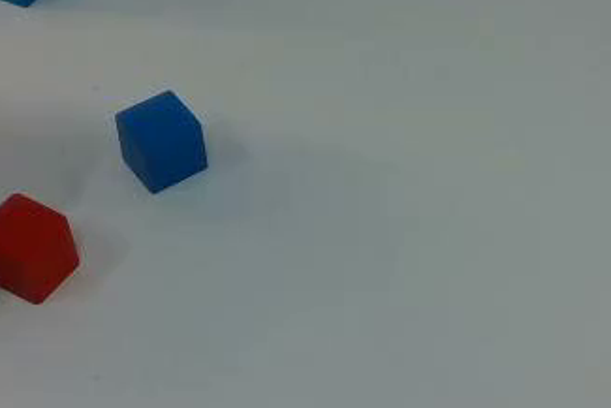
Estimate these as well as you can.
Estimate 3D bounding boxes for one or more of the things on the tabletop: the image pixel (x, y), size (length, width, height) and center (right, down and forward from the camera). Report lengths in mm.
1. blue cube: [160, 140], [31, 27, 30], [-65, -26, 525] mm

